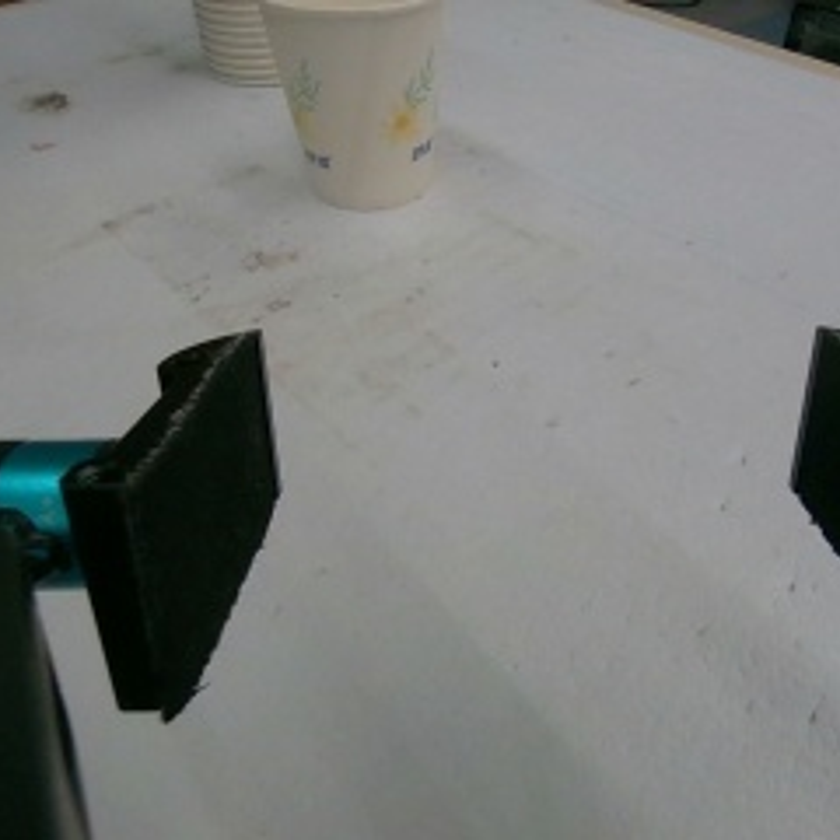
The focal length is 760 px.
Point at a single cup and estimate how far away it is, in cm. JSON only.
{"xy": [362, 96], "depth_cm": 28.1}
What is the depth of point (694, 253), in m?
0.295
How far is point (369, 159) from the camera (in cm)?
30.1
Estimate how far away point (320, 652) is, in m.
0.177
